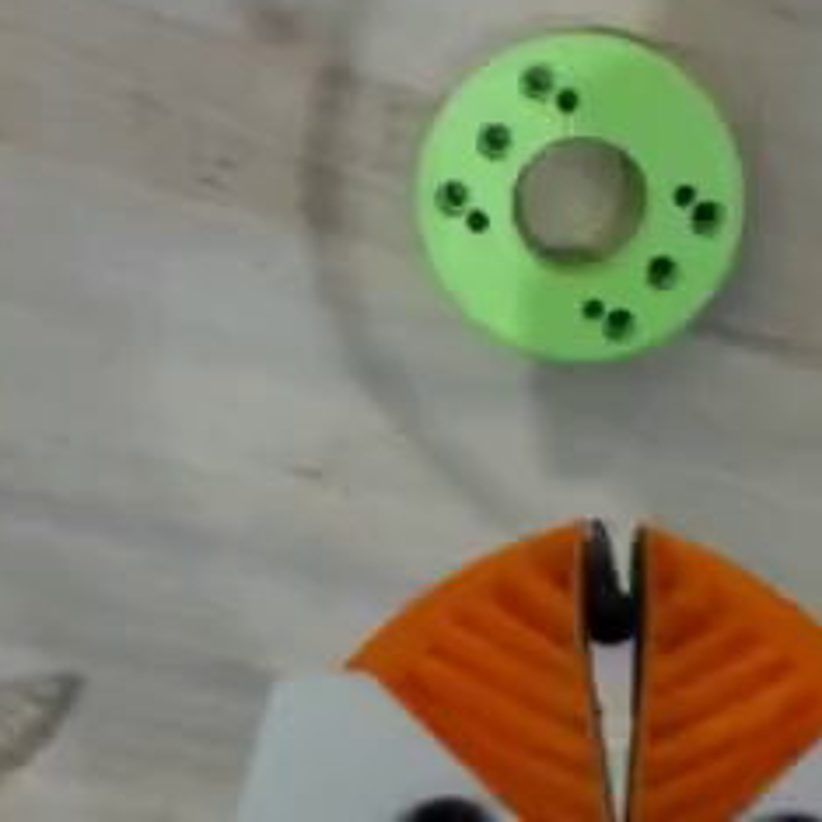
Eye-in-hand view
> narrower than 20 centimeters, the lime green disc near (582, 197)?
Yes
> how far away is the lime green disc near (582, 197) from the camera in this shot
361 millimeters
